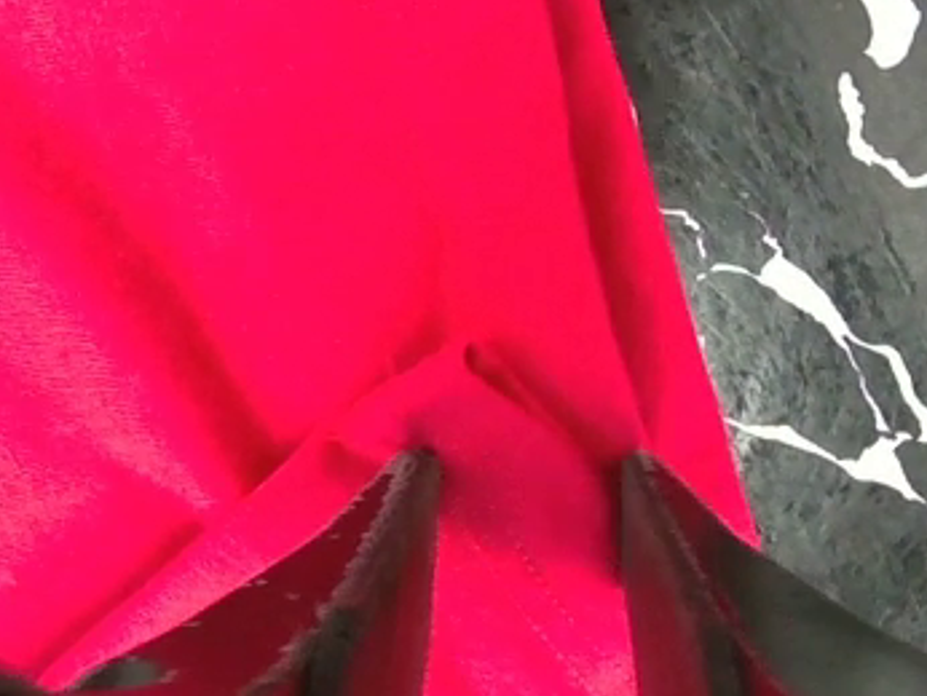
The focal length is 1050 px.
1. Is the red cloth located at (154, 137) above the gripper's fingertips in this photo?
Yes.
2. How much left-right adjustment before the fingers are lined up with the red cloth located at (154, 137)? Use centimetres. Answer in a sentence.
I need to move sideways to line up with the red cloth located at (154, 137), and the move is 4.7 cm to the left.
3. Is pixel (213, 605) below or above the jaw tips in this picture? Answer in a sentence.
Pixel (213, 605) appears below the jaw tips in the picture.
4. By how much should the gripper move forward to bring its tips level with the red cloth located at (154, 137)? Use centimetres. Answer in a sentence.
Only counting the approach direction, the red cloth located at (154, 137) is forward of the fingertip plane by 2.6 cm.
